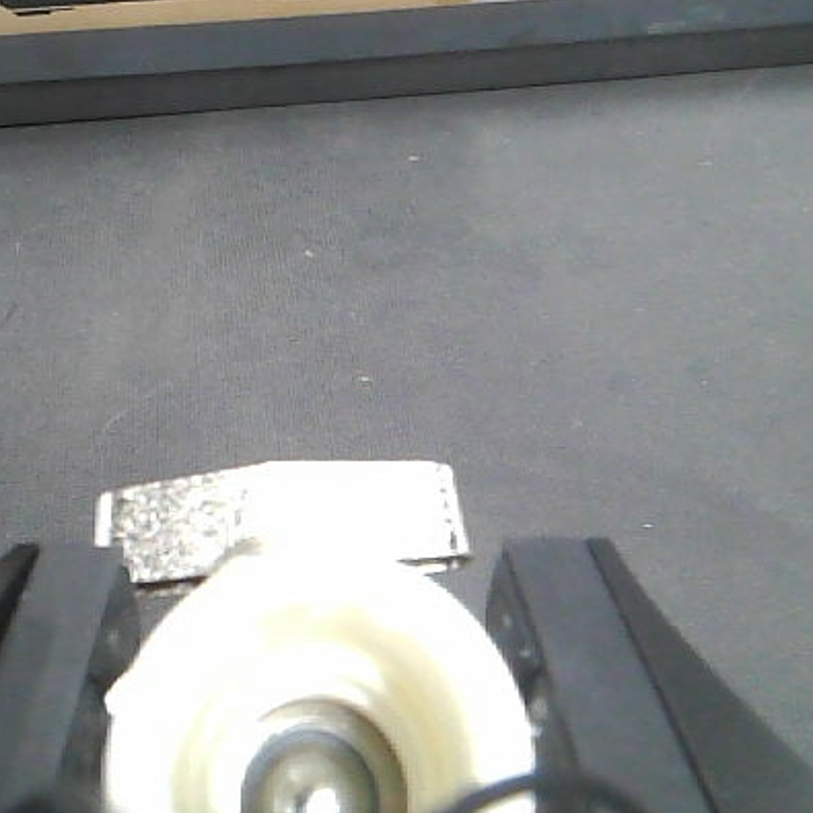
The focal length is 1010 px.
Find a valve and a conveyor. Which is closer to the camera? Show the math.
Valve: pixel (276, 517), depth ~ 15.3 cm
Conveyor: pixel (482, 283), depth ~ 67.5 cm
Compare the depths: 15.3 < 67.5
Closer: valve
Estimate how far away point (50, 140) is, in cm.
80.1
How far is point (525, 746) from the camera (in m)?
0.091
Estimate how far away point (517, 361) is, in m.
0.623
